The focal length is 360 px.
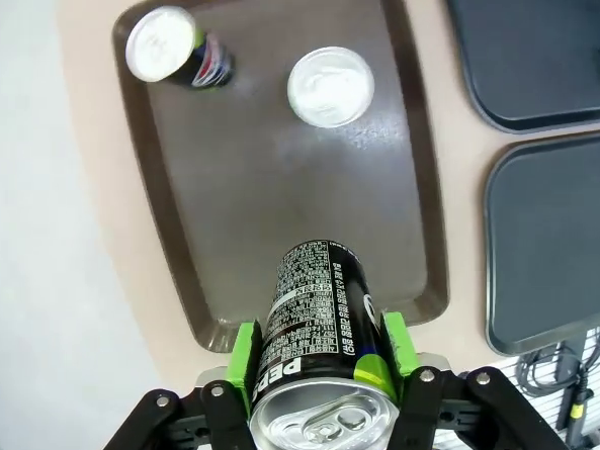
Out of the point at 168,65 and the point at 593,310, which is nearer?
the point at 168,65

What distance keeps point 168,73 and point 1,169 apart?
354 millimetres

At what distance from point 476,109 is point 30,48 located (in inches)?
20.57

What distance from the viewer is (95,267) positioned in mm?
410

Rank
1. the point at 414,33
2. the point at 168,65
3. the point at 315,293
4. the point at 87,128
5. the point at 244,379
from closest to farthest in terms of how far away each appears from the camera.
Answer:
1. the point at 244,379
2. the point at 315,293
3. the point at 168,65
4. the point at 414,33
5. the point at 87,128

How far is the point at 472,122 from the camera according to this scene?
13.17 inches

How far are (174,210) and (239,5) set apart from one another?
223mm

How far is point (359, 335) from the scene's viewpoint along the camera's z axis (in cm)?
11.0

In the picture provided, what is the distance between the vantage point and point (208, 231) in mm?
383

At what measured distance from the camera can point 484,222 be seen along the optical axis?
362mm

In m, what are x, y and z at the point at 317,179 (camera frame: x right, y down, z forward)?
(0.017, -0.045, 0.359)

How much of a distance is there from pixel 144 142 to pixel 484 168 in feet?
1.155

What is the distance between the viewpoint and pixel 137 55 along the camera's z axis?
225 millimetres

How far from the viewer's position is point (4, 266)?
0.426 m

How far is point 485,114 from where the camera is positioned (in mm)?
326

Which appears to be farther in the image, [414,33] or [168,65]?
[414,33]

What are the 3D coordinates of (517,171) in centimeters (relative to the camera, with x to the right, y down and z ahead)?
(23.3, -6.0, 34.3)

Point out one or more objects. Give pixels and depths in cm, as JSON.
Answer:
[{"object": "held can", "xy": [318, 298], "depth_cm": 12.6}]
